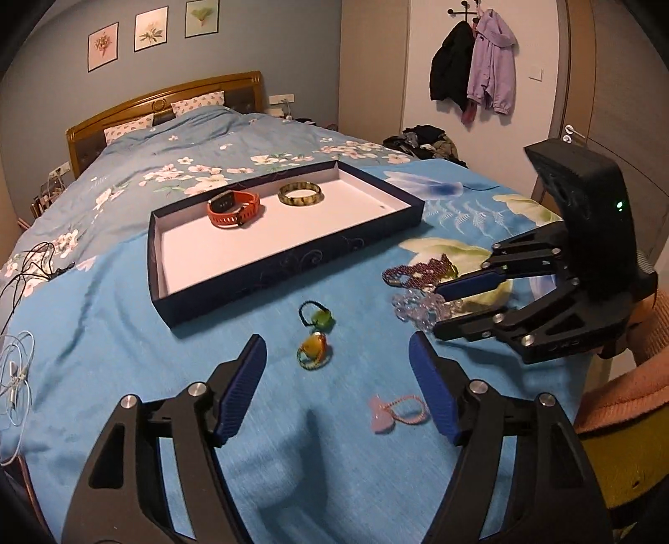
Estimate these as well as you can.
depth of point (x=191, y=130)
Round it.
=> 132 centimetres
Compute the depth of point (x=481, y=233) in camera coordinates. Round it.
=> 30 centimetres
When you look at this photo, can you tell me which of the two, point (x=146, y=232) or point (x=399, y=462), is positioned farther away from the camera that took it?
=> point (x=146, y=232)
How far is point (x=146, y=232) to point (x=399, y=462)? Round it.
=> 38 centimetres
Tell which is farther away: point (x=145, y=134) or point (x=282, y=110).
=> point (x=282, y=110)
